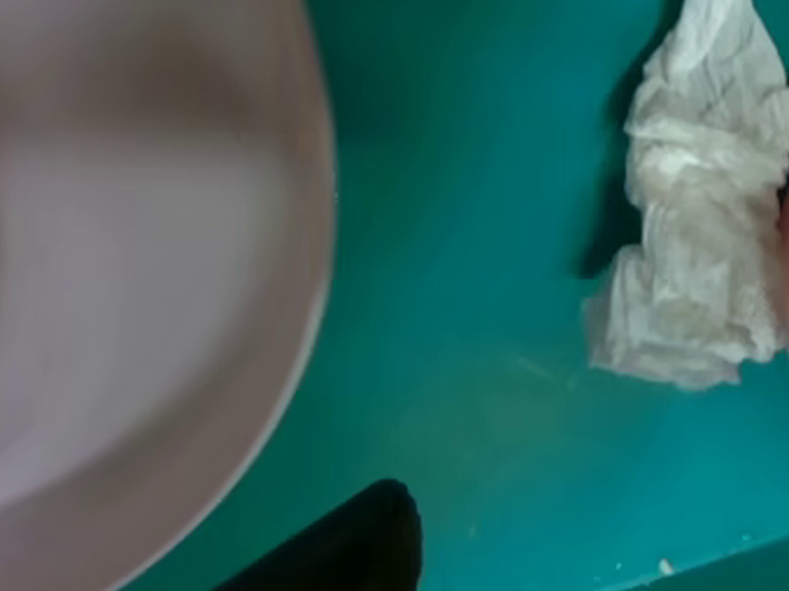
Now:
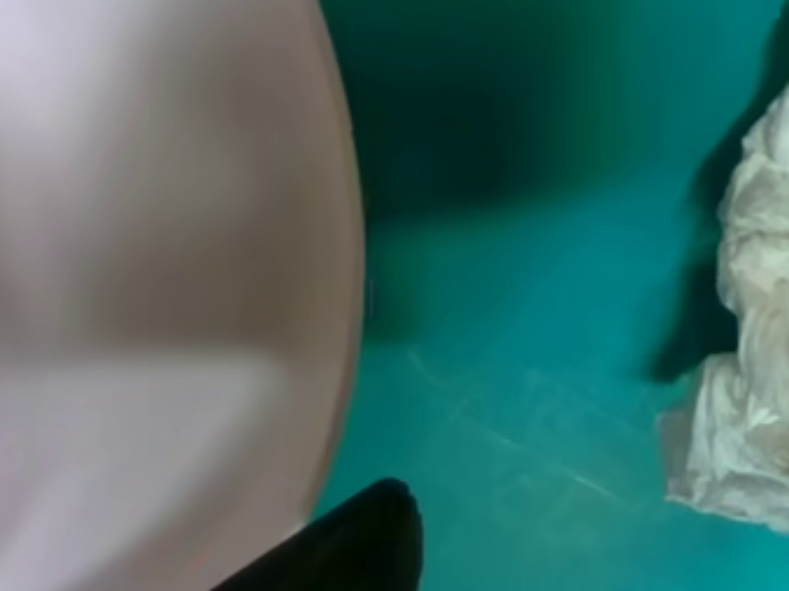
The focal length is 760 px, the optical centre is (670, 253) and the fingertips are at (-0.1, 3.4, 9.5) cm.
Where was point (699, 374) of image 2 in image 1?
[614, 264]
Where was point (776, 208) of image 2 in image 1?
[670, 120]
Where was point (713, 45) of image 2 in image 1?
out of view
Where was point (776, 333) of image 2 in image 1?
[672, 223]
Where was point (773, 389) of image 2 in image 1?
[671, 268]
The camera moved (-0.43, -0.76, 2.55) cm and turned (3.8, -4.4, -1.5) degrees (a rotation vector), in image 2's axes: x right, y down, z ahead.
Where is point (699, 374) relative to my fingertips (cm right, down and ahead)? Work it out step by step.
Same point in image 1: (614, 264)
Lens distortion: small
Corrected for the turn = (614, 264) rotated by (-3.8, 4.4, 1.5) degrees = (671, 314)
Shift in y = 314 − 374 = -60 px
Pixels from centre = 314 − 253 = 61 px
Depth = (focal length × move down − pixels from centre × move ahead) ÷ shift = (760 × (-0.76) − 61 × 2.55) ÷ (-60) = (-577.6 − 155.55) ÷ (-60) = -733.15 ÷ (-60) = 12.2 cm
Right of the camera = (x − centre x) × depth ÷ focal length = (699 − 670) × 12.2 ÷ 760 = 0.5 cm
Down from the camera = (y − centre y) × depth ÷ focal length = (374 − 253) × 12.2 ÷ 760 = 1.9 cm
Offset = (right, down, depth) − fingertips = (0.5, 1.9, 12.2) − (-0.1, 3.4, 9.5) = (0.6, -1.5, 2.7) cm
Between the fingers? no
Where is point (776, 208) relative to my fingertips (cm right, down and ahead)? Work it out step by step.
Same point in image 1: (670, 120)
Lens distortion: small
Corrected for the turn = (670, 120) rotated by (-3.8, 4.4, 1.5) degrees = (731, 172)
Shift in x = 731 − 776 = -45 px
Pixels from centre = 731 − 670 = 61 px
Depth = (focal length × move right − pixels from centre × move ahead) ÷ shift = (760 × (-0.43) − 61 × 2.55) ÷ (-45) = (-326.8 − 155.55) ÷ (-45) = -482.35 ÷ (-45) = 10.7 cm
Right of the camera = (x − centre x) × depth ÷ focal length = (776 − 670) × 10.7 ÷ 760 = 1.5 cm
Down from the camera = (y − centre y) × depth ÷ focal length = (208 − 253) × 10.7 ÷ 760 = -0.6 cm
Offset = (right, down, depth) − fingertips = (1.5, -0.6, 10.7) − (-0.1, 3.4, 9.5) = (1.6, -4.0, 1.2) cm
Between the fingers? no
